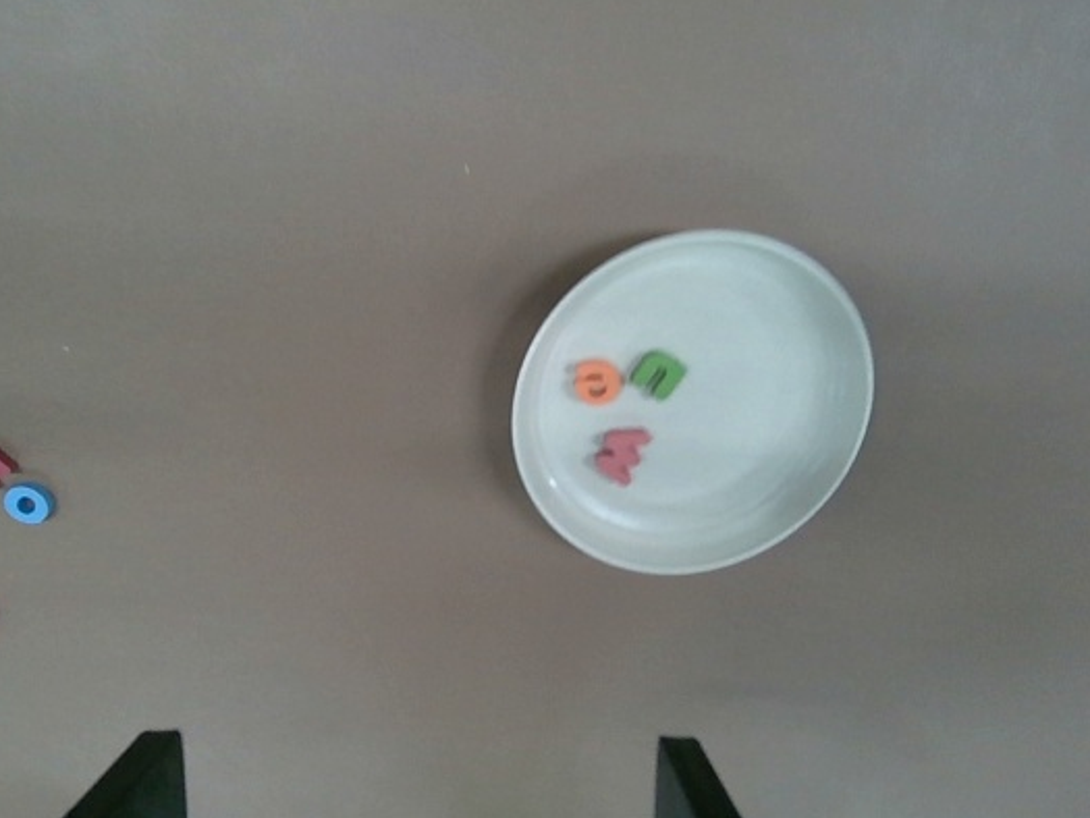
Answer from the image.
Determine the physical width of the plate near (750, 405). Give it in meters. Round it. 0.20 m
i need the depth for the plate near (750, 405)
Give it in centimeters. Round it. 46 cm
